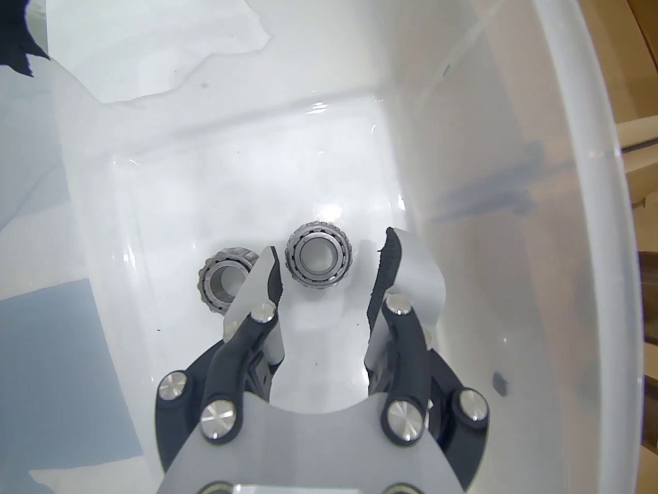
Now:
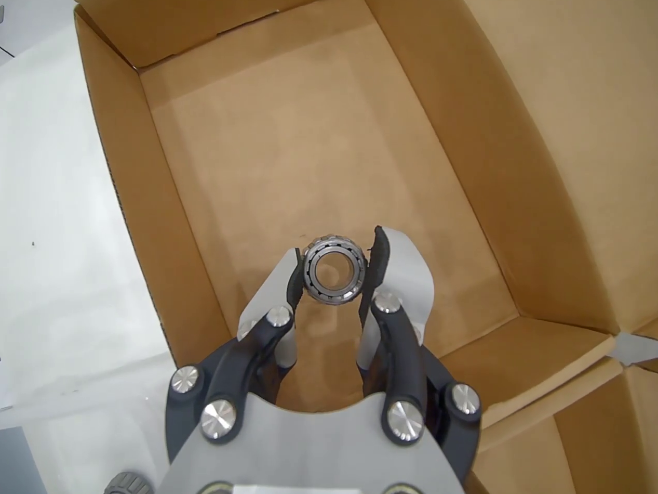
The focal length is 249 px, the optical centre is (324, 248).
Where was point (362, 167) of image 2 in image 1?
out of view
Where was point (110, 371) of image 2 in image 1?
[225, 116]
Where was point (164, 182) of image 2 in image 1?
out of view
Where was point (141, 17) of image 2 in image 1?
out of view
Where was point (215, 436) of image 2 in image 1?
on the gripper
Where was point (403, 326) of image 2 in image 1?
on the gripper
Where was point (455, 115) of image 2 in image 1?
out of view
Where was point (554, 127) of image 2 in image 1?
out of view
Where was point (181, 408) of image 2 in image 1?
on the gripper
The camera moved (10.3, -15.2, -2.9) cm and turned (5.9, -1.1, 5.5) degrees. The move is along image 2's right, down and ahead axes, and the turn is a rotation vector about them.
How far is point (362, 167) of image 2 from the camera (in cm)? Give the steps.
Same point in image 1: out of view, so can't triangulate
Depth by eye ≈ 18.4 cm
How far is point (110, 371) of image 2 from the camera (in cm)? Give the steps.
Same point in image 1: (225, 116)
Lens distortion: too large to triangulate
Depth by eye ≈ 18.2 cm
